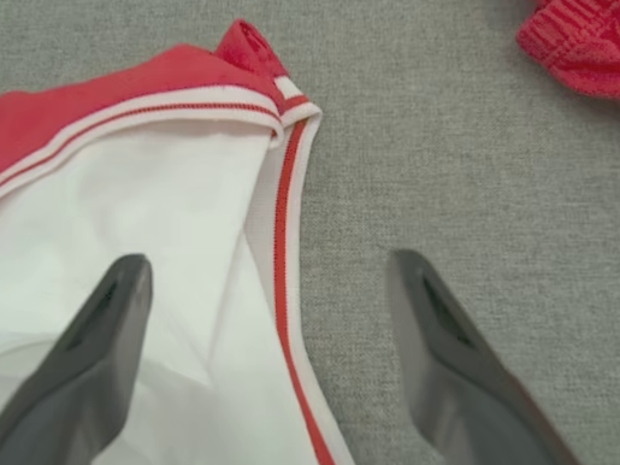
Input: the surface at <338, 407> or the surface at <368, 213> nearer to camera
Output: the surface at <338, 407>
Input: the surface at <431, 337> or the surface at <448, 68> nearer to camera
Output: the surface at <431, 337>
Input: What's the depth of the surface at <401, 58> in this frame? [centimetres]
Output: about 21.6cm
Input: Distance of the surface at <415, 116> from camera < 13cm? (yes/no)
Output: no
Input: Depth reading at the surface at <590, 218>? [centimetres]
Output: about 19.0cm
